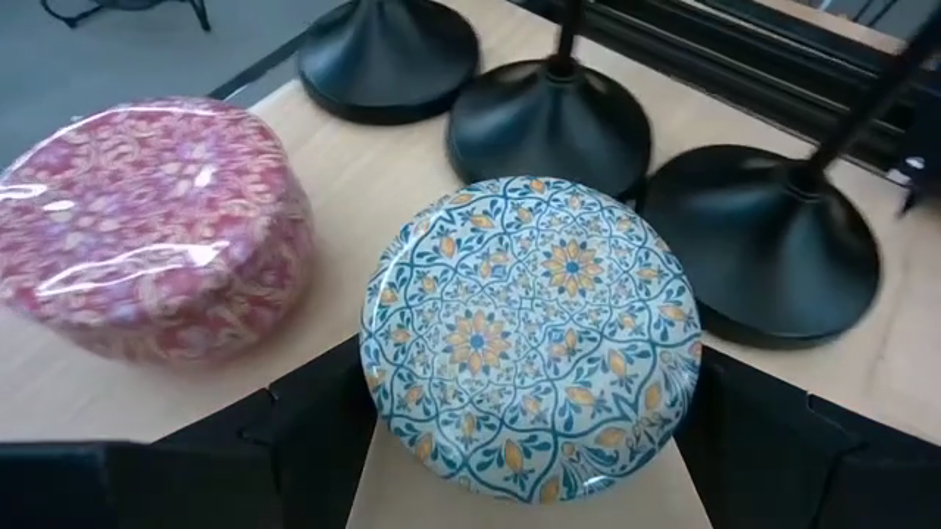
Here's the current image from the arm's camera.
### Give the two-axis move, ignoring depth, that centers the gripper on the blue floral lid.
1 mm to the right; 16 mm up

### What about the pink wrapped round tin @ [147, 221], within 60 mm of the jaw tips?
no

